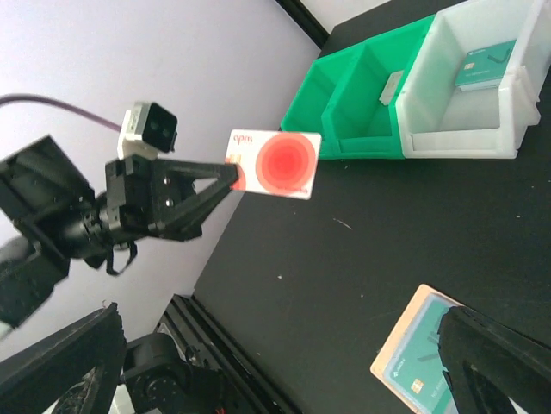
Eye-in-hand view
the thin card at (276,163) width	5.4 centimeters
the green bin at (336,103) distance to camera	48.6 centimeters
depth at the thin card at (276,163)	27.9 centimeters
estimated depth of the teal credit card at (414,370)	30.5 centimeters
